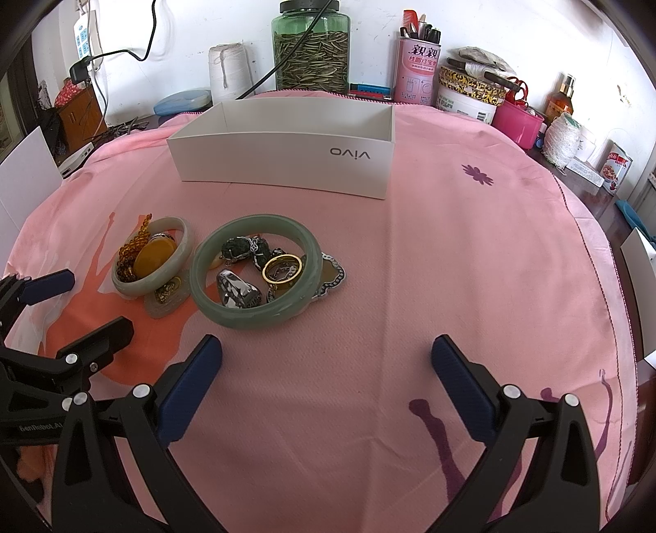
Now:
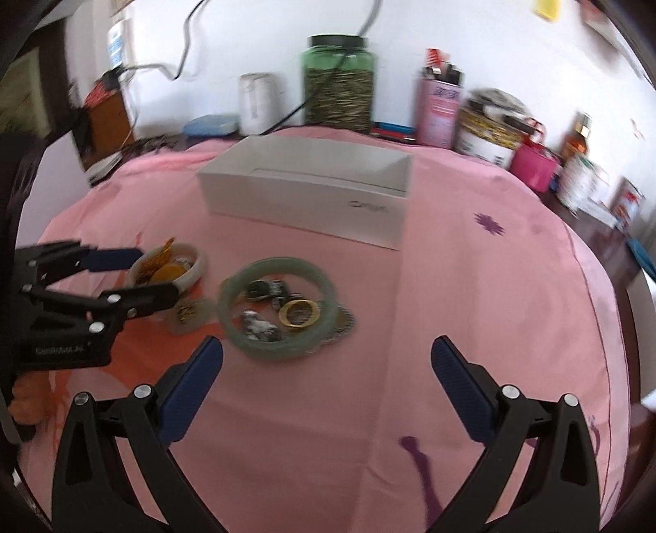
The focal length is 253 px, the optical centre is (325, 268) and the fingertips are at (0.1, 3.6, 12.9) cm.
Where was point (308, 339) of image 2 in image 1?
[294, 300]
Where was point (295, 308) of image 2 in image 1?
[278, 265]
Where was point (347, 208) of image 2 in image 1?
[328, 158]
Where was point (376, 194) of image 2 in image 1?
[358, 139]
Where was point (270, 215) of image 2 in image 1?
[247, 173]
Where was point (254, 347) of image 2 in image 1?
[235, 313]
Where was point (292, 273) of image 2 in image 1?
[272, 231]
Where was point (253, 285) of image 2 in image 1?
[230, 244]
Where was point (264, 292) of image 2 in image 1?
[242, 250]
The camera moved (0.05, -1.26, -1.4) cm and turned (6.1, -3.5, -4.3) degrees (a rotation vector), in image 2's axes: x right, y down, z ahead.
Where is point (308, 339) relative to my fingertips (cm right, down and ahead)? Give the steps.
Match in image 1: (294, 300)
Lens distortion: too large to triangulate
Depth ≈ 12.4 cm
Right of the camera = (x − centre x) × depth / focal length = (308 − 325) × 12.4 / 253 = -0.8 cm
Down from the camera = (y − centre y) × depth / focal length = (339 − 268) × 12.4 / 253 = 3.5 cm
From the fingertips = (right, down, depth) − fingertips = (-0.8, 3.5, 12.4) − (0.1, 3.6, 12.9) = (-0.9, -0.1, -0.5) cm
Is that point where the fingertips would close? yes
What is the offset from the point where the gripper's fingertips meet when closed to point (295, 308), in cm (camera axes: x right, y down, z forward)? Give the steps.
Match in image 1: (278, 265)
Lens distortion: small
With the camera's turn undone = (278, 265) rotated by (-6.1, 3.5, 4.3) degrees = (293, 289)
Disparity in y = 289 − 308 = -19 px
Pixels from centre = 289 − 268 = 21 px
Depth = (focal length × move down − pixels from centre × move ahead) / disparity = (253 × (-1.26) − 21 × (-1.4)) / (-19) = (-318.78 − (-29.4)) / (-19) = -289.38 / (-19) = 15.2 cm
Right of the camera = (x − centre x) × depth / focal length = (295 − 325) × 15.2 / 253 = -1.8 cm
Down from the camera = (y − centre y) × depth / focal length = (308 − 268) × 15.2 / 253 = 2.4 cm
From the fingertips = (right, down, depth) − fingertips = (-1.8, 2.4, 15.2) − (0.1, 3.6, 12.9) = (-1.9, -1.2, 2.3) cm
Is that point where the fingertips would close? no
